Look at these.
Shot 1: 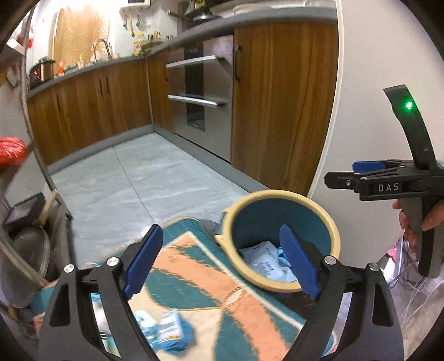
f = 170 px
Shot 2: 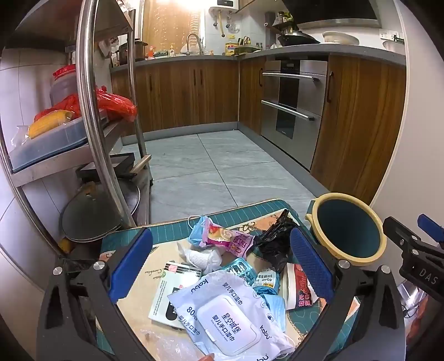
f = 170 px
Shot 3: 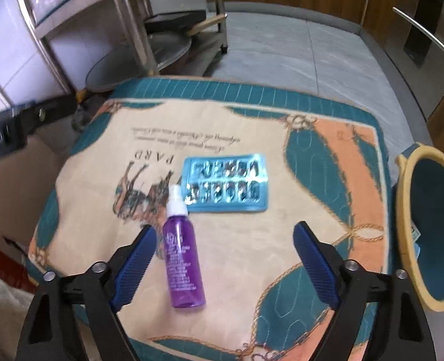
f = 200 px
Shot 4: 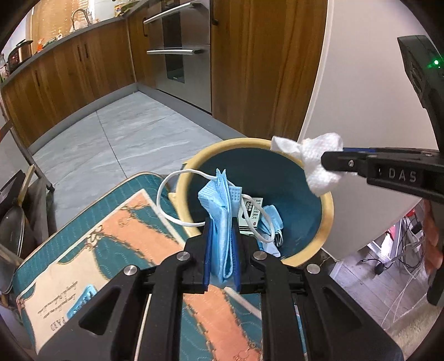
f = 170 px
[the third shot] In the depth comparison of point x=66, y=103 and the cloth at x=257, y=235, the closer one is point x=66, y=103.
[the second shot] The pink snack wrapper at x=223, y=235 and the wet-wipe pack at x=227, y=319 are 6 inches apart.
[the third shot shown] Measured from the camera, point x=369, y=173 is 8 inches away.
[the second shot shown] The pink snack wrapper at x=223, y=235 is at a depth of 12 inches.
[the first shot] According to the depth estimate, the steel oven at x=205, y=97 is 30 inches from the camera.
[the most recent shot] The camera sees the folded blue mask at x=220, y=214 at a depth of 4 inches.
